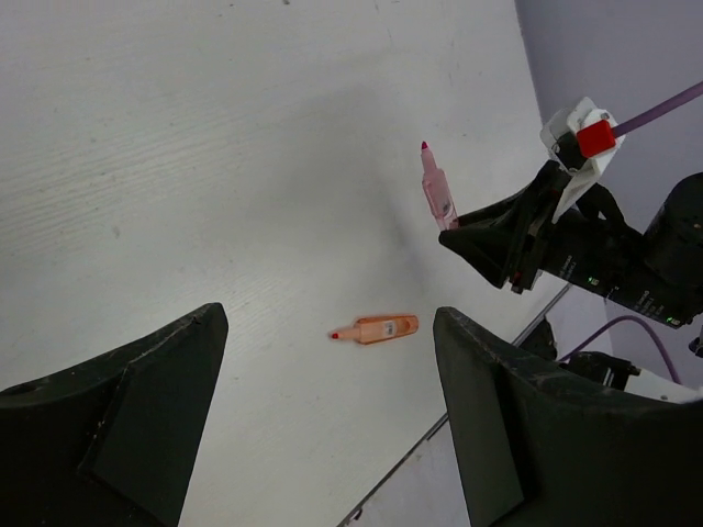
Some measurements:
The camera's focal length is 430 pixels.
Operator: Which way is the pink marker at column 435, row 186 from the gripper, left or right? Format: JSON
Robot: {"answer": "right"}
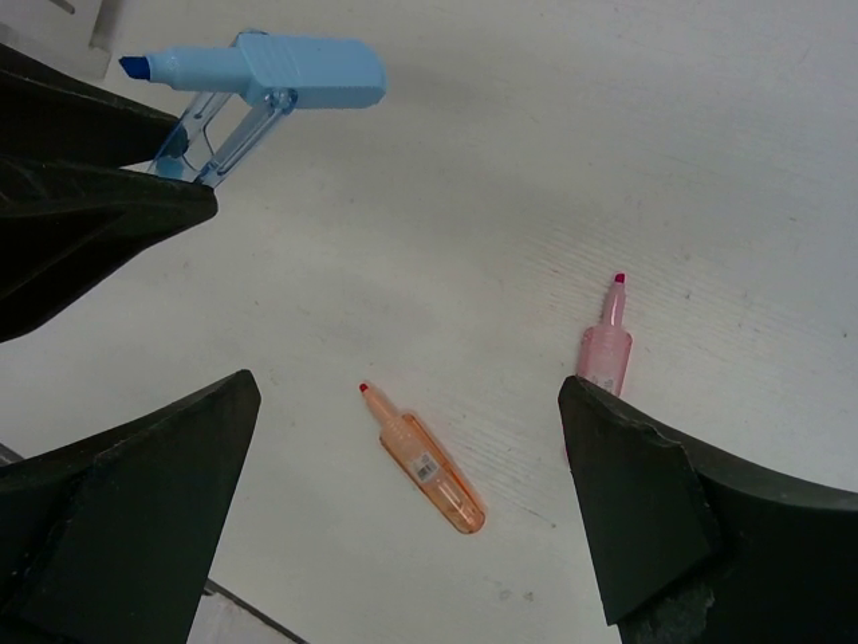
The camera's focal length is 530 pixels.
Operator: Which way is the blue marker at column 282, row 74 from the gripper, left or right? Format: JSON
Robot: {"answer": "left"}
